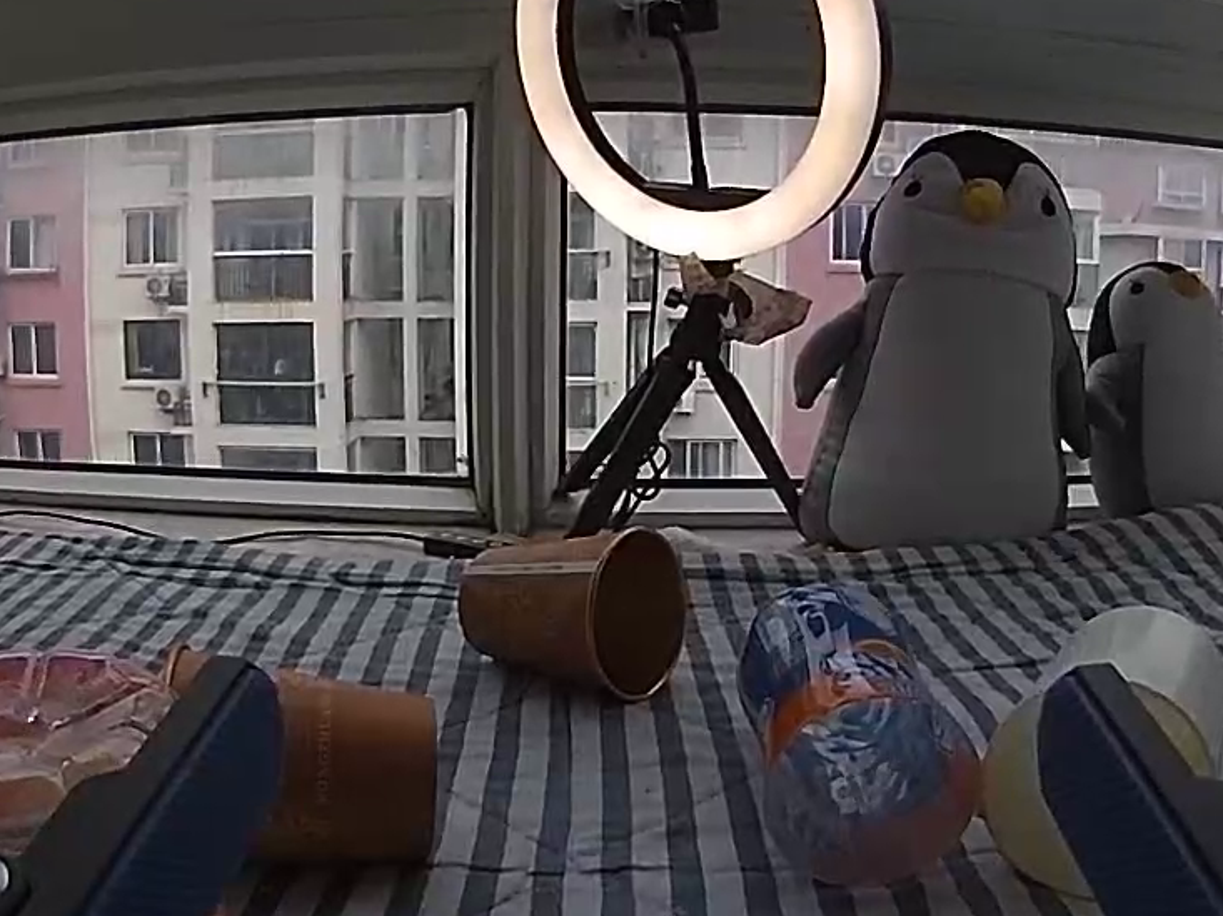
Please estimate the real-world length of the cup at (x=571, y=609), taking its longest visible dimension. Answer: ~10cm.
how wide the cup at (x=571, y=609) is? Answer: ~6cm.
So how far away from us is the cup at (x=571, y=609) in this picture? Answer: ~41cm.
